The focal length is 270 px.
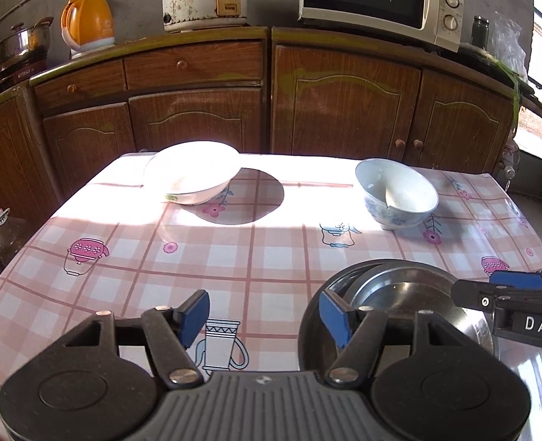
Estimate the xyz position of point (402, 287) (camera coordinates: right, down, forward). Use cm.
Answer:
(13.5, 6.7, 24.8)

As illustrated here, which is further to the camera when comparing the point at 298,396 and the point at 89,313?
the point at 89,313

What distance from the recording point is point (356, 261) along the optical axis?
0.32 meters

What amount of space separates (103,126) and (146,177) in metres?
0.47

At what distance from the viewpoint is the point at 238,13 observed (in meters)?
0.63

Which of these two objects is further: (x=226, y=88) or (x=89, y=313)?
(x=226, y=88)

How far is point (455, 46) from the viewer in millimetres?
515

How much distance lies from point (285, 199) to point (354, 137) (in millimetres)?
372

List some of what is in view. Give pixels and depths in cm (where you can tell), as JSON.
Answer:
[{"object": "table", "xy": [267, 249], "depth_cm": 32.9}, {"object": "plastic bottle", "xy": [6, 236]}, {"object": "blue-patterned bowl", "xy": [396, 197], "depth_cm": 39.4}, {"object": "white bowl", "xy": [192, 177], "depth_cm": 43.0}, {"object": "kettle", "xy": [85, 18]}]

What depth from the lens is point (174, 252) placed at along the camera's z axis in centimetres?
32.0

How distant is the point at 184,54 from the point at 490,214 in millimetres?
760

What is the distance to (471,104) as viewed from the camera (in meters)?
0.55

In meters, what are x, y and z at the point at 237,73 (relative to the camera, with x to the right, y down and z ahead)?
(-0.079, -0.353, 0.582)

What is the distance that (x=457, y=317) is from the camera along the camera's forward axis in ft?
0.72

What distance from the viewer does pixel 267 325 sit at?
0.25 m

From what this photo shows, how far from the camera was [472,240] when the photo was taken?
0.36 m

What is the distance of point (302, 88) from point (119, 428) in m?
0.67

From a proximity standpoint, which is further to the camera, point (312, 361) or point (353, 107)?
point (353, 107)
